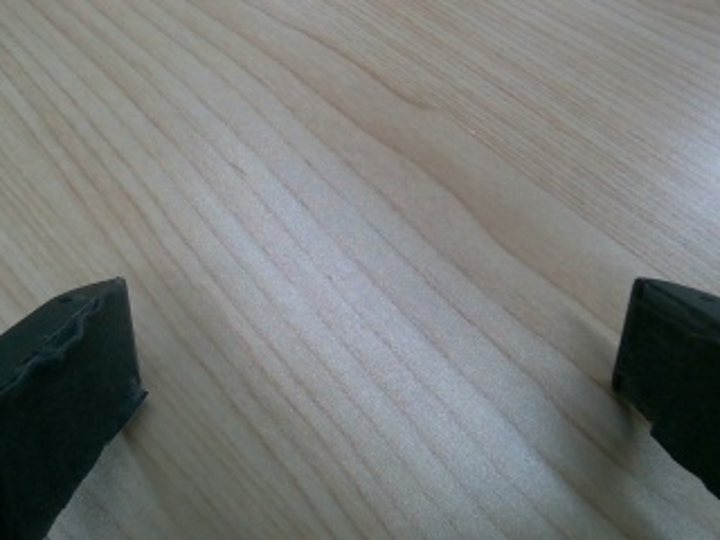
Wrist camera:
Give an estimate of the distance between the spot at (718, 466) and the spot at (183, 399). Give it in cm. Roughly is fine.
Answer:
around 9 cm
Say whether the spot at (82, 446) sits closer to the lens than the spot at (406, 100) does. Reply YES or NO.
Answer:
YES
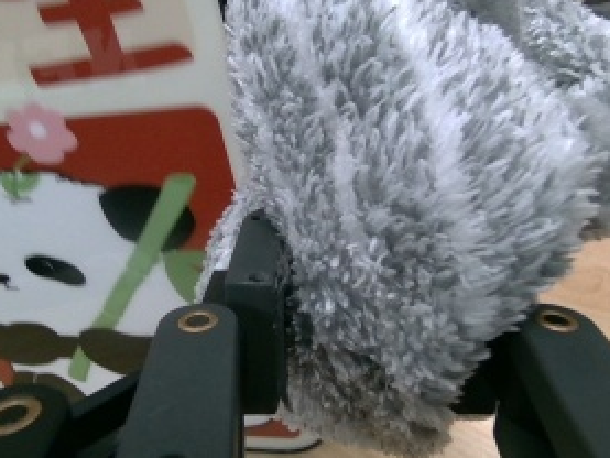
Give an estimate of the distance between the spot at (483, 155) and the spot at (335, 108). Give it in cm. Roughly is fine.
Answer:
around 2 cm
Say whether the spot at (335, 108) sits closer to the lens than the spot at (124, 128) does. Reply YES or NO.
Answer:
YES
